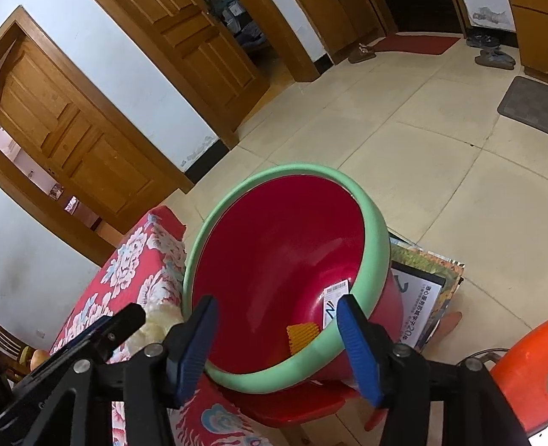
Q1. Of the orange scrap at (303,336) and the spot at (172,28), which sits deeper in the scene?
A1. The spot at (172,28)

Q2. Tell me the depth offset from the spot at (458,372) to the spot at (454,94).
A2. Roughly 89.7 centimeters

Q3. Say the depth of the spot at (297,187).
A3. Roughly 31.2 centimeters

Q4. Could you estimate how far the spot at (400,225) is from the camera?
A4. Roughly 76.6 centimeters

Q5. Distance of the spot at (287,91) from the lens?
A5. Roughly 201.8 centimeters

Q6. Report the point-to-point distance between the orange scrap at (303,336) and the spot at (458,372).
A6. Roughly 36.9 centimeters

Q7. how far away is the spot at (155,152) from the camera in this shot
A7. Roughly 159.4 centimeters

